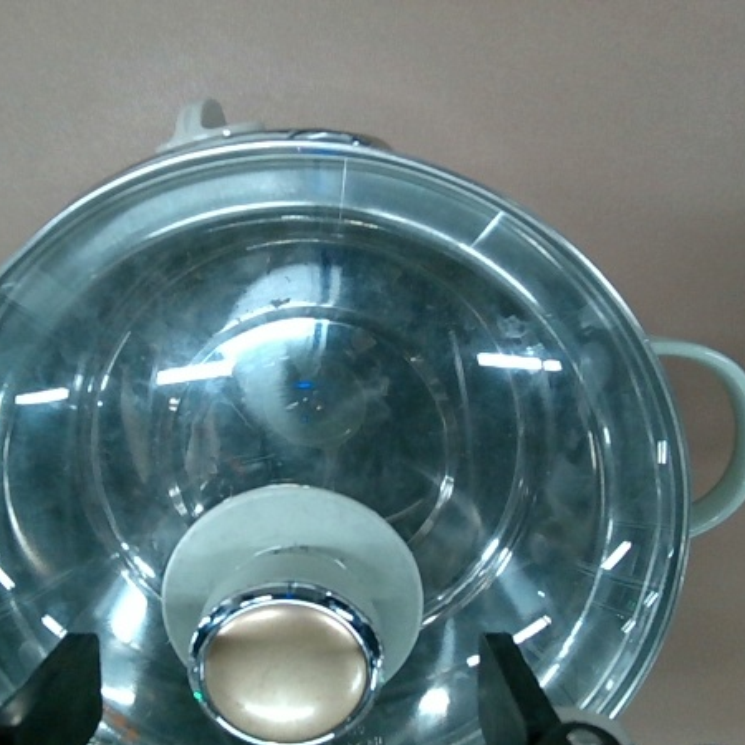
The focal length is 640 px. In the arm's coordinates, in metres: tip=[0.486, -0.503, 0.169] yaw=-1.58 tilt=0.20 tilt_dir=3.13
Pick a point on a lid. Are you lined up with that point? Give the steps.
Lid: at (293, 447)
Where the gripper would land: (291, 647)
Offset right in the image: about 0.000 m
Offset up in the image: about 0.040 m
Image right, in the arm's axes = (cos(yaw), sin(yaw)) = (cos(-1.58), sin(-1.58)) = (-0.009, -1.000)
Image up, in the arm's axes = (-sin(yaw), cos(yaw)) = (1.000, -0.009)
Move = offset right * image right + offset up * image up = 0.000 * (-0.009, -1.000) + 0.040 * (1.000, -0.009) = (0.040, 0.000) m
Target = tip + move = (0.486, -0.503) + (0.040, 0.000) = (0.526, -0.503) m
Length of the move = sqrt(0.040^2 + 0.000^2) = 0.040 m
Lined up (within 0.02 m)? 0.040 >= 0.02, so no
